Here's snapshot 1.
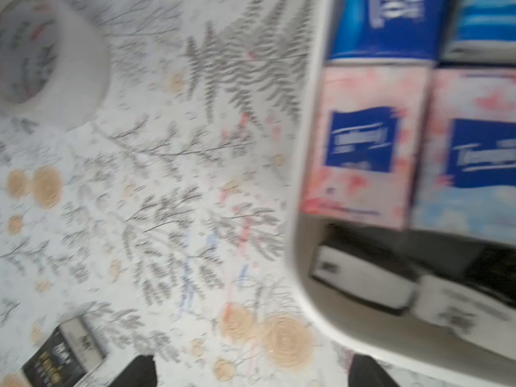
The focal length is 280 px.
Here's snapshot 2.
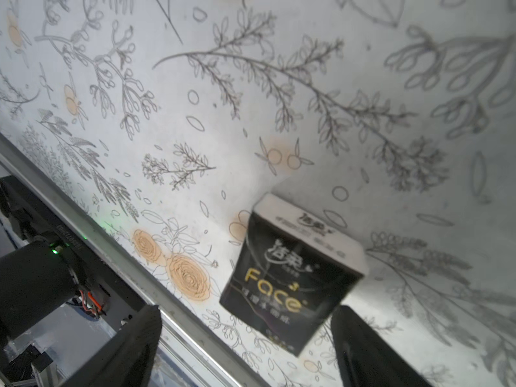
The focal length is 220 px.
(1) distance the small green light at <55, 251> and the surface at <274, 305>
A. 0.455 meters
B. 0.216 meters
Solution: B. 0.216 meters
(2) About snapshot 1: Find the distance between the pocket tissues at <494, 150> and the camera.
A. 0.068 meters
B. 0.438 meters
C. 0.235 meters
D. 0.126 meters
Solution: D. 0.126 meters
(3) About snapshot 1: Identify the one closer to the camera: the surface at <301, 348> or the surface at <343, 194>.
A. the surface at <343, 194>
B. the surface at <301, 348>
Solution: A. the surface at <343, 194>
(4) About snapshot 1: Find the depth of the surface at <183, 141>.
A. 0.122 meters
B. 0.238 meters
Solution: B. 0.238 meters
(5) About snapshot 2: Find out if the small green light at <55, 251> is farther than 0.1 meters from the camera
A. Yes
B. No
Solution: A. Yes
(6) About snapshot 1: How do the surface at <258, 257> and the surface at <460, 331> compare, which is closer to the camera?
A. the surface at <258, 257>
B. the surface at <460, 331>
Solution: B. the surface at <460, 331>
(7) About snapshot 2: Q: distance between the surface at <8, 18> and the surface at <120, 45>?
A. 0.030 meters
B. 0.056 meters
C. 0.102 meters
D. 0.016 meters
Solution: C. 0.102 meters
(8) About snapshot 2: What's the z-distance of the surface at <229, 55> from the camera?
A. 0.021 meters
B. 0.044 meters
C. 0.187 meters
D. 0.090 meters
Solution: D. 0.090 meters
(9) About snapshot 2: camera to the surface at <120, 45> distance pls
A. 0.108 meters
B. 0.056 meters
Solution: A. 0.108 meters
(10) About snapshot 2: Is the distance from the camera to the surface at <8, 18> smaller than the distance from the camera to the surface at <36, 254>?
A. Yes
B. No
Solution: A. Yes
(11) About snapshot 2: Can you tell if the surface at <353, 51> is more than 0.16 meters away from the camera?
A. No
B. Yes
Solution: A. No
